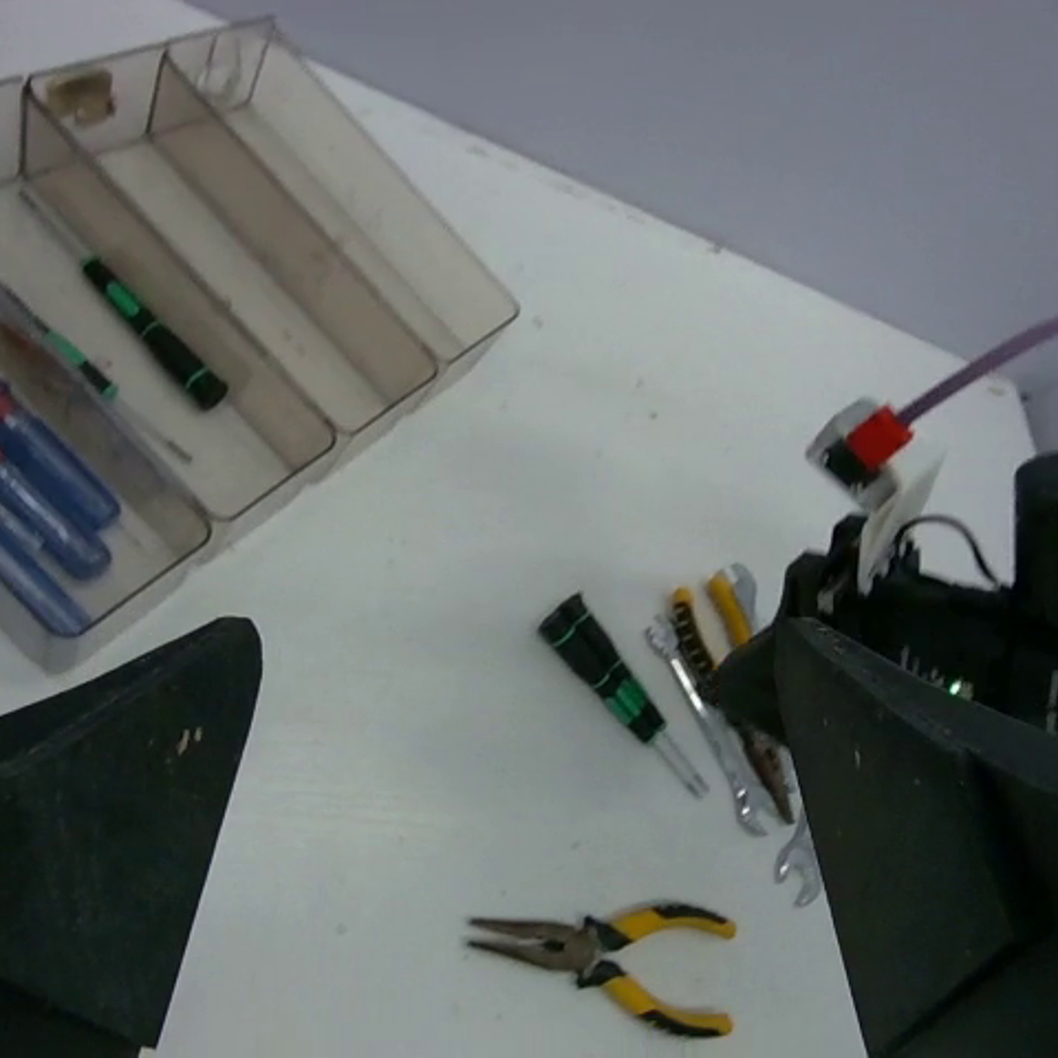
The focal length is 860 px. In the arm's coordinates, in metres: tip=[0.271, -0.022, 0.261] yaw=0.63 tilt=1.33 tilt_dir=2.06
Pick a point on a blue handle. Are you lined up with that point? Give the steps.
Blue handle: at (80, 552)
Where the gripper would land, going straight down: (205, 804)
Offset right in the picture ~ -0.071 m
Offset up in the picture ~ 0.101 m
Picture right, in the arm's axes = (cos(yaw), sin(yaw)) = (cos(0.63), sin(0.63)) = (0.808, 0.589)
Picture up, in the arm's axes = (-sin(yaw), cos(yaw)) = (-0.589, 0.808)
Move = offset right * picture right + offset up * picture up = -0.071 * (0.808, 0.589) + 0.101 * (-0.589, 0.808) = (-0.117, 0.040) m
Goal = tip + move = (0.271, -0.022) + (-0.117, 0.040) = (0.154, 0.018) m
Distance to move = sqrt((-0.117)**2 + 0.040**2) = 0.124 m
Lined up (within 0.02 m)? 0.124 >= 0.02, so no
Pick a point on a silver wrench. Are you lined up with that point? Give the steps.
Silver wrench: at (662, 638)
Where the gripper would land, going straight down: (205, 804)
Offset right in the picture ~ 0.261 m
Offset up in the picture ~ 0.118 m
Picture right, in the arm's axes = (cos(yaw), sin(yaw)) = (cos(0.63), sin(0.63)) = (0.808, 0.589)
Picture up, in the arm's axes = (-sin(yaw), cos(yaw)) = (-0.589, 0.808)
Move = offset right * picture right + offset up * picture up = 0.261 * (0.808, 0.589) + 0.118 * (-0.589, 0.808) = (0.141, 0.249) m
Goal = tip + move = (0.271, -0.022) + (0.141, 0.249) = (0.412, 0.227) m
Distance to move = sqrt(0.141**2 + 0.249**2) = 0.286 m
Lined up (within 0.02 m)? 0.286 >= 0.02, so no
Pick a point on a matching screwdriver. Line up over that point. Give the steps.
Matching screwdriver: at (162, 342)
Where the gripper would land, going straight down: (205, 804)
Offset right in the picture ~ -0.056 m
Offset up in the picture ~ 0.223 m
Picture right, in the arm's axes = (cos(yaw), sin(yaw)) = (cos(0.63), sin(0.63)) = (0.808, 0.589)
Picture up, in the arm's axes = (-sin(yaw), cos(yaw)) = (-0.589, 0.808)
Move = offset right * picture right + offset up * picture up = -0.056 * (0.808, 0.589) + 0.223 * (-0.589, 0.808) = (-0.177, 0.147) m
Goal = tip + move = (0.271, -0.022) + (-0.177, 0.147) = (0.094, 0.125) m
Distance to move = sqrt((-0.177)**2 + 0.147**2) = 0.230 m
Already lined up (within 0.02 m)? 0.230 >= 0.02, so no
